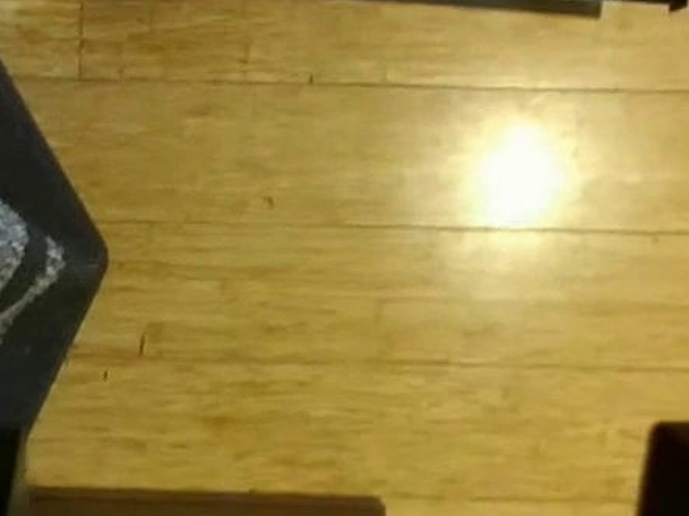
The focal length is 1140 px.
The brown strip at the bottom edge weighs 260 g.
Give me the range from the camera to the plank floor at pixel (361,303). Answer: 1.183 m
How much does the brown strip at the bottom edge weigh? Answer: The brown strip weighs 260 g.
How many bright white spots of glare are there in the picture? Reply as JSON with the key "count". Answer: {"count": 1}
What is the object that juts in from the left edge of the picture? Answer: It is a dark, flat-looking item with a rounded corner and pale grey markings.
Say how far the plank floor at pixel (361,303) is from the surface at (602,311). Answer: 0.240 m
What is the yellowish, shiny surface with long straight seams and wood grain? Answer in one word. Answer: Floor
